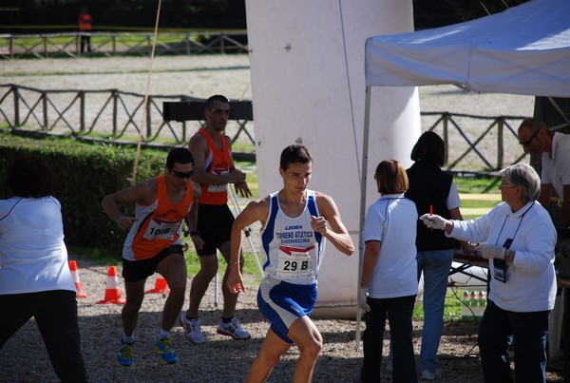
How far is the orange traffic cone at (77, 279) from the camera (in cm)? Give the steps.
Endpoints: (71, 260), (82, 298)
Actual size ≈ 40.0 cm
Size in pixels = √((82 − 71)² + (298 − 260)²) = 40 px
Focal length ≈ 1890 px
Distance = focal length × actual size ÷ size in pixels = 1890 × 40.0 ÷ 40 = 1890.0 cm
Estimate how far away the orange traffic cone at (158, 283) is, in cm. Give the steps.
Endpoints: (145, 290), (167, 290)
Actual size ≈ 22.2 cm
Size in pixels = 167 − 145 = 22 px
Distance = focal length × actual size ÷ size in pixels = 1890 × 22.2 ÷ 22 = 1907.2 cm
